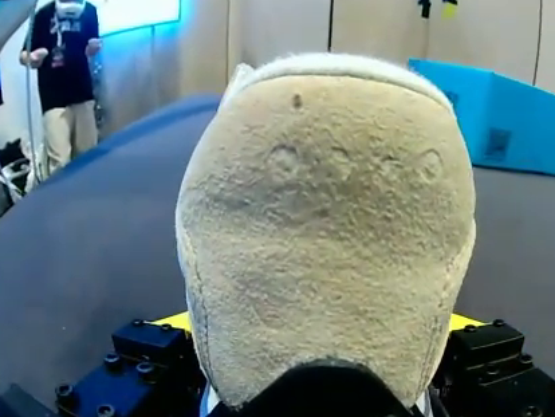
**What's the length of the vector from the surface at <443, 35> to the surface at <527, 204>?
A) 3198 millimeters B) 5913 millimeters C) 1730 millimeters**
C

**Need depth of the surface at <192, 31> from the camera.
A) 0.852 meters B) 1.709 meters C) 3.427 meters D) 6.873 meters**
B

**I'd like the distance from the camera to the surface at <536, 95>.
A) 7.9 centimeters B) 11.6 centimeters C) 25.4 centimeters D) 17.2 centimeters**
C

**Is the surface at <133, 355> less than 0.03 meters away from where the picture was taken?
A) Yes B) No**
B

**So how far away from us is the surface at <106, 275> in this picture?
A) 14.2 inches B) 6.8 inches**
B

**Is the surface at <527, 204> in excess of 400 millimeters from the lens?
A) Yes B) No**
B

